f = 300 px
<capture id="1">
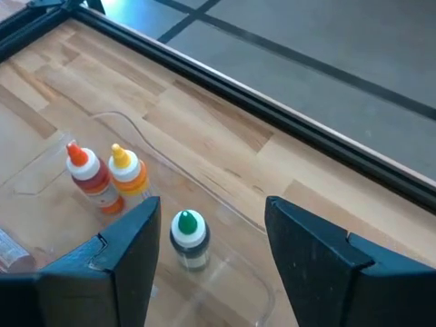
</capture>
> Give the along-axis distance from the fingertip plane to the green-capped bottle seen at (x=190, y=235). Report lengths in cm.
9.9 centimeters.
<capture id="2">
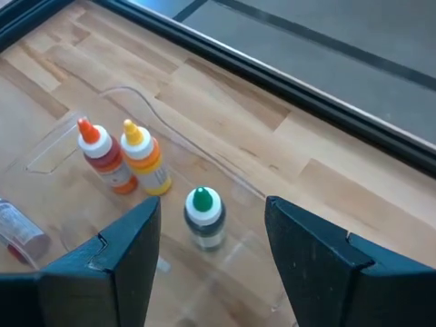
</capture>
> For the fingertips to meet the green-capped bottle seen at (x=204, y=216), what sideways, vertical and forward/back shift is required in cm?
Left by 0.1 centimeters, down by 6.0 centimeters, forward by 9.8 centimeters.
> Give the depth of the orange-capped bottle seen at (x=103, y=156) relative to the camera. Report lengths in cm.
27.5 centimeters.
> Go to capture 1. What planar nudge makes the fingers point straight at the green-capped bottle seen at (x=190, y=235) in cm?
Left by 1.2 centimeters, down by 7.7 centimeters.
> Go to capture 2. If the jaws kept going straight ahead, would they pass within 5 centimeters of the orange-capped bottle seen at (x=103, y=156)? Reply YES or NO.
NO.
